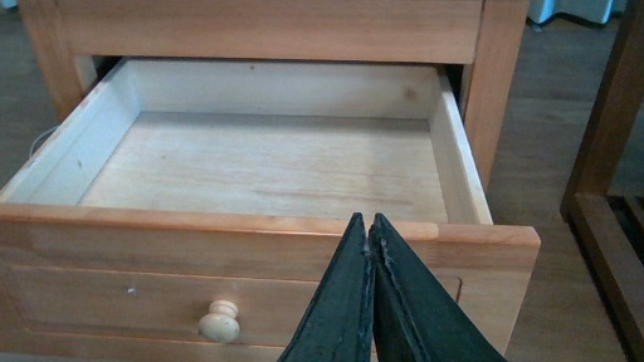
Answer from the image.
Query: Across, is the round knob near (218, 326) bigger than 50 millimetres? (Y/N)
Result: N
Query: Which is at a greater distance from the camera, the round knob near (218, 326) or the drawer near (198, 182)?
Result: It's the drawer.
